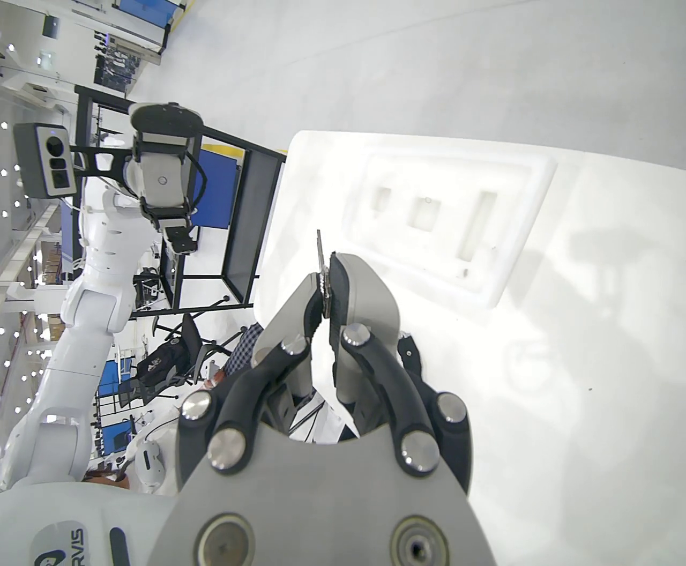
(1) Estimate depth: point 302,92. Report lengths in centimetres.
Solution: 170.6
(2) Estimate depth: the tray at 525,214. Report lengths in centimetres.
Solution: 30.8
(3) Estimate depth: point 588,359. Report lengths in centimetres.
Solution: 28.0
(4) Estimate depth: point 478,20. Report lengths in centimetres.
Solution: 94.6
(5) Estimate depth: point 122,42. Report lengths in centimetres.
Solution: 389.6
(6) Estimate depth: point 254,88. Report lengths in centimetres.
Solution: 213.2
